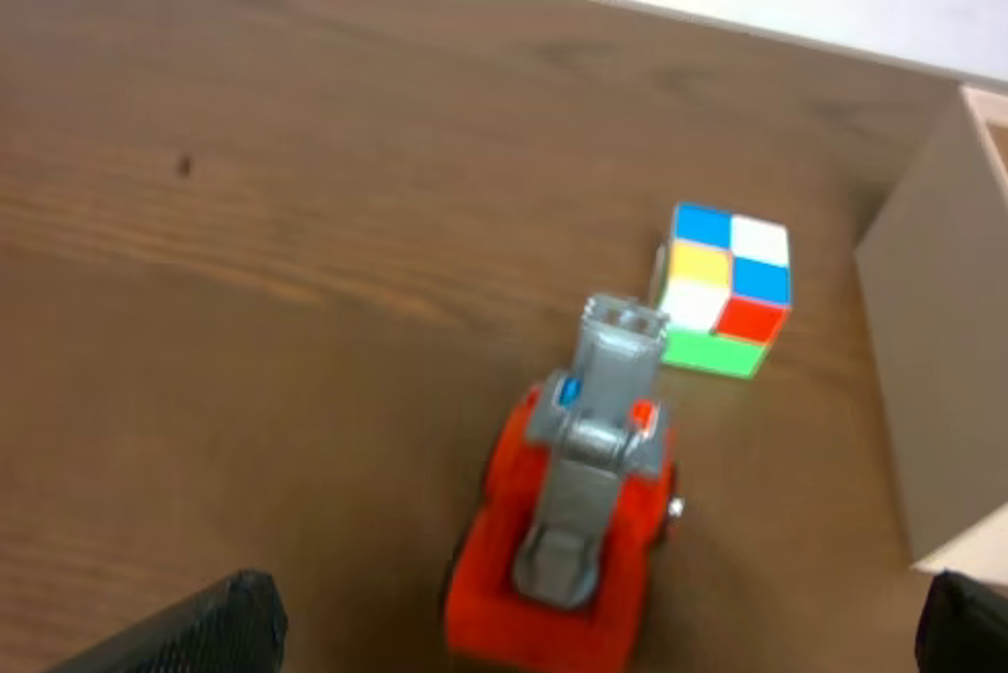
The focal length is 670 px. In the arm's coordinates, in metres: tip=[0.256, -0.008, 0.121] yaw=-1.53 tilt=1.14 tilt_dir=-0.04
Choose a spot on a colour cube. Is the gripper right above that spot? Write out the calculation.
Colour cube: pixel (723, 258)
Spot straight below the gripper: below the picture
Offset right in the picture ≈ 0.070 m
Offset up in the picture ≈ 0.173 m
Picture right, in the arm's axes = (cos(yaw), sin(yaw)) = (cos(-1.53), sin(-1.53)) = (0.041, -0.999)
Picture up, in the arm's axes = (-sin(yaw), cos(yaw)) = (0.999, 0.041)
Move = offset right × picture right + offset up × picture up = 0.070 × (0.041, -0.999) + 0.173 × (0.999, 0.041) = (0.176, -0.063) m
Goal = tip + move = (0.256, -0.008) + (0.176, -0.063) = (0.432, -0.071) m
Distance to move = √(0.176² + (-0.063)²) = 0.187 m
Lined up (within 0.02 m)? 0.187 ≥ 0.02, so no
